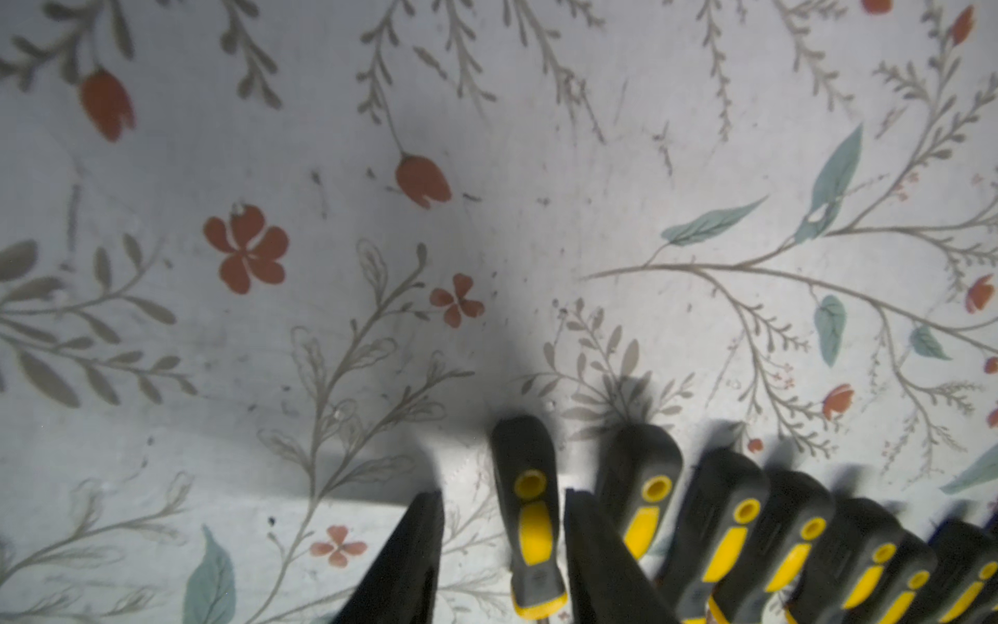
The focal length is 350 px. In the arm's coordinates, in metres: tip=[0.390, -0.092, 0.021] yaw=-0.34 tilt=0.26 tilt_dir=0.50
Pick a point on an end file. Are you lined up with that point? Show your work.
End file: at (533, 518)
Spot straight below the gripper: (498, 509)
Error right in the picture ~ 0.007 m
Error up in the picture ~ 0.007 m, after correcting for the viewing angle (in raw pixels, the point is below the landing spot)
Picture right, in the arm's axes = (cos(yaw), sin(yaw)) = (cos(-0.34), sin(-0.34)) = (0.943, -0.333)
Picture up, in the arm's axes = (-sin(yaw), cos(yaw)) = (0.333, 0.943)
Move = error right * picture right + error up * picture up = 0.007 * (0.943, -0.333) + 0.007 * (0.333, 0.943) = (0.009, 0.004) m
Goal = tip + move = (0.390, -0.092) + (0.009, 0.004) = (0.399, -0.088) m
Distance to move = sqrt(0.009**2 + 0.004**2) = 0.010 m
Lined up (within 0.02 m)? 0.010 < 0.02, so yes
